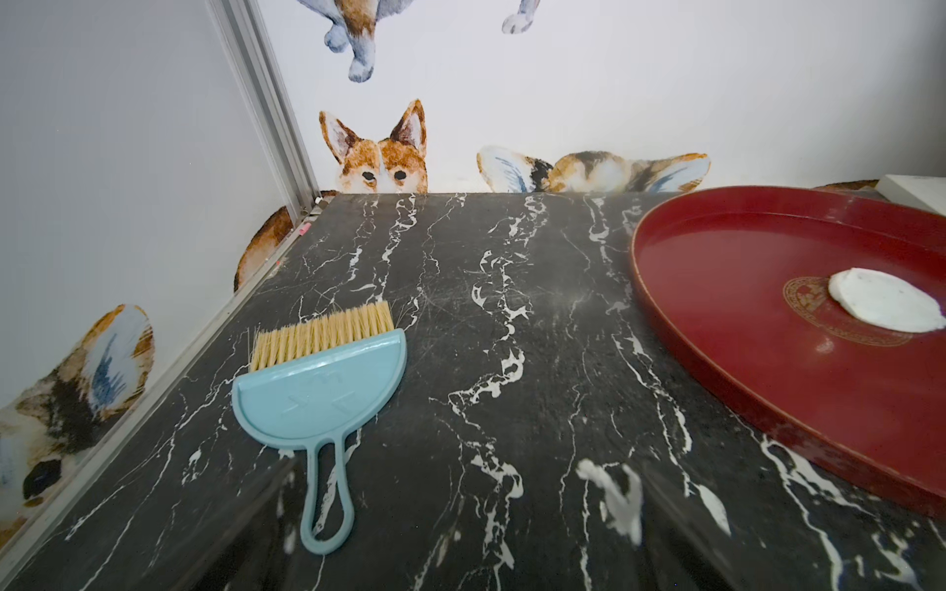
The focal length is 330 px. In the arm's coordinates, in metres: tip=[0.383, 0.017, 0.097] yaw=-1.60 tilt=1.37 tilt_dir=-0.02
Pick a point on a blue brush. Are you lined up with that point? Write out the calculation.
Blue brush: at (323, 383)
Where the gripper would land, going straight down: (473, 569)
Gap right in the image ≈ -0.098 m
Gap up in the image ≈ 0.094 m
Image right, in the arm's axes = (cos(yaw), sin(yaw)) = (cos(-1.60), sin(-1.60)) = (-0.029, -1.000)
Image up, in the arm's axes = (-sin(yaw), cos(yaw)) = (1.000, -0.029)
Move = gap right · image right + gap up · image up = -0.098 · (-0.029, -1.000) + 0.094 · (1.000, -0.029) = (0.097, 0.095) m
New position = tip + move = (0.383, 0.017) + (0.097, 0.095) = (0.480, 0.112) m
Distance to move = √(0.097² + 0.095²) = 0.136 m
Lined up (within 0.02 m)? 0.136 ≥ 0.02, so no
